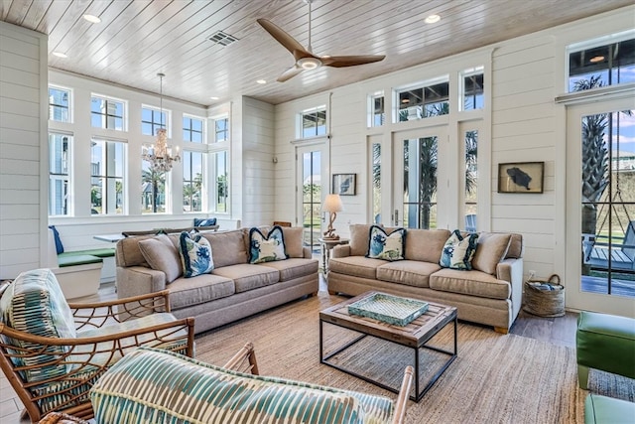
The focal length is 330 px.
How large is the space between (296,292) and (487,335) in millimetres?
2106

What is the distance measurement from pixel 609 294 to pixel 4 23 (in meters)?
7.42

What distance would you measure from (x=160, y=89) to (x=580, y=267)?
22.8 feet

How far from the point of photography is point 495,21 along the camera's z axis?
3.69 metres

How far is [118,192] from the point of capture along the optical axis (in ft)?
19.6

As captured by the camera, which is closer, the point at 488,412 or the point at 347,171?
the point at 488,412

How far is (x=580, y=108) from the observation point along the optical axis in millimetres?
3764

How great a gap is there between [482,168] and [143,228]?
5.79 metres

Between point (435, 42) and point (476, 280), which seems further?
point (435, 42)

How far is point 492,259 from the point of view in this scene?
348cm

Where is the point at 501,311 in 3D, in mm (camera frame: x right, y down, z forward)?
(1749, 943, 3168)

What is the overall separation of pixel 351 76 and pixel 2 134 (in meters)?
4.63

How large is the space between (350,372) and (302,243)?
2.30 meters

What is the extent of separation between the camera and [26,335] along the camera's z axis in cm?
144

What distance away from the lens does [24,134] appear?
3965 mm

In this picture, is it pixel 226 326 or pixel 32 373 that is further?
pixel 226 326

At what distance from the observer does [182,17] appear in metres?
3.60

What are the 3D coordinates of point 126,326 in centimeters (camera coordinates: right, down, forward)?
(-124, 74, 217)

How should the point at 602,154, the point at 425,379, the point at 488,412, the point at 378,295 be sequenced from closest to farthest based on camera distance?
1. the point at 488,412
2. the point at 425,379
3. the point at 378,295
4. the point at 602,154

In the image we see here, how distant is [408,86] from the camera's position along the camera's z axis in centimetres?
516

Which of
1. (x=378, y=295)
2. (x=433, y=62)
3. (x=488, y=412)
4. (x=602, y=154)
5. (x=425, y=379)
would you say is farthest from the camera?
(x=433, y=62)

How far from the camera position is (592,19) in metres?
3.61

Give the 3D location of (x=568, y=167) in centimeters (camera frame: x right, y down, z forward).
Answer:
(288, -51, 384)
